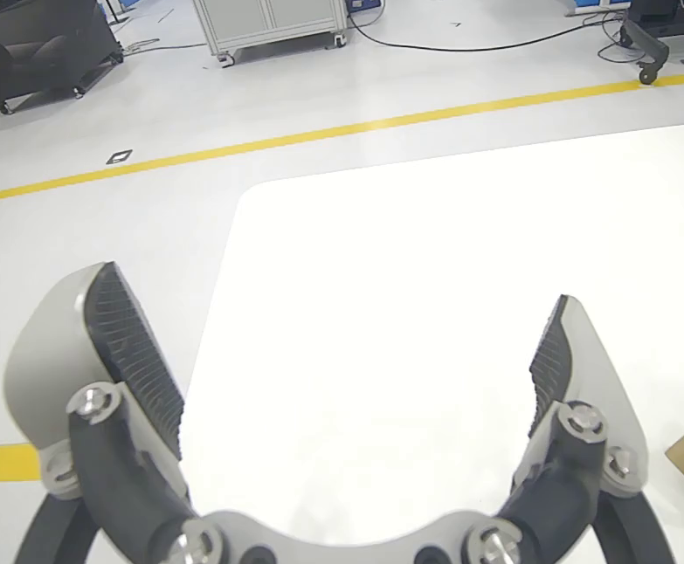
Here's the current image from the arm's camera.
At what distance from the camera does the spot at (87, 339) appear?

88 millimetres.

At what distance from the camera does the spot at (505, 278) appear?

325 millimetres.

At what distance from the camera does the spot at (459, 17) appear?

2763 millimetres.

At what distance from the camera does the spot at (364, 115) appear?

2008 millimetres.

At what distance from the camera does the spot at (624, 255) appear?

317 millimetres.

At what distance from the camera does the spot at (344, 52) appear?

2666 millimetres.

